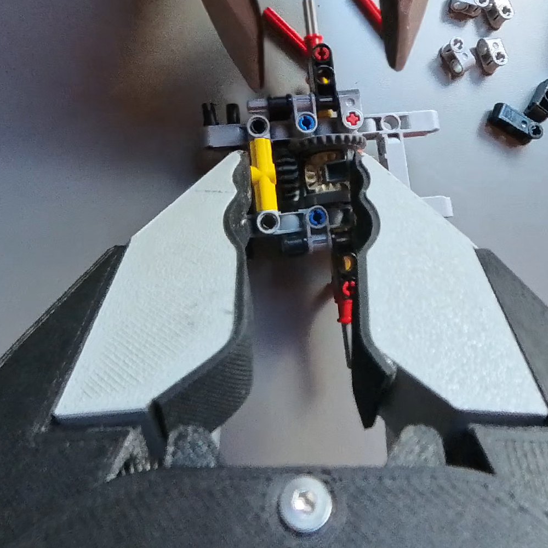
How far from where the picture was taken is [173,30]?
0.159m

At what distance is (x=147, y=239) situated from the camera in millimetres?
98

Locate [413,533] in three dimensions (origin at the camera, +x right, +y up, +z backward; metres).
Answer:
(0.015, -0.027, -0.052)

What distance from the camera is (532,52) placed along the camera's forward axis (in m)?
0.184

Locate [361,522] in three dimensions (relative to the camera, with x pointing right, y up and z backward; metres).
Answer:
(0.010, -0.026, -0.053)

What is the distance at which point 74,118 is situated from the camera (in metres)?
0.154

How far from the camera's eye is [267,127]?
14.1cm

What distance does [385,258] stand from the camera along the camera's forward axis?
0.297 feet

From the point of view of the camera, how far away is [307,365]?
0.168 metres

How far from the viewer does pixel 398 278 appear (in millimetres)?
86

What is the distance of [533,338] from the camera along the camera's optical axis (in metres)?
0.075
